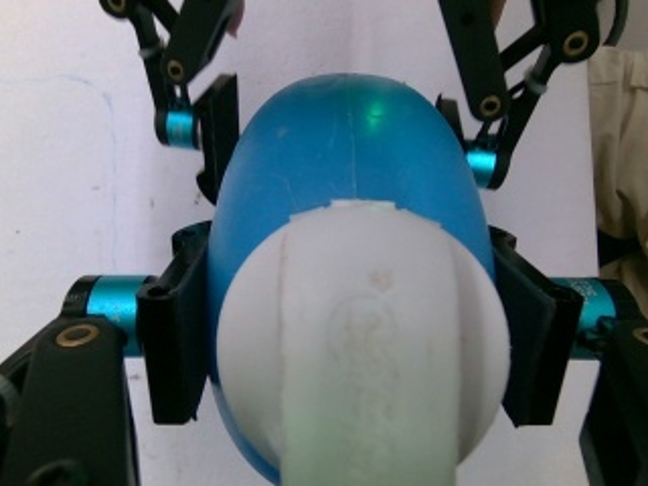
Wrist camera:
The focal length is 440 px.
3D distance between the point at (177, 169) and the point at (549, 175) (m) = 0.232
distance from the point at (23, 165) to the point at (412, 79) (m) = 0.261
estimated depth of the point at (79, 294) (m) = 0.080
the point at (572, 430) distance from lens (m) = 0.264
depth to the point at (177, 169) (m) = 0.278
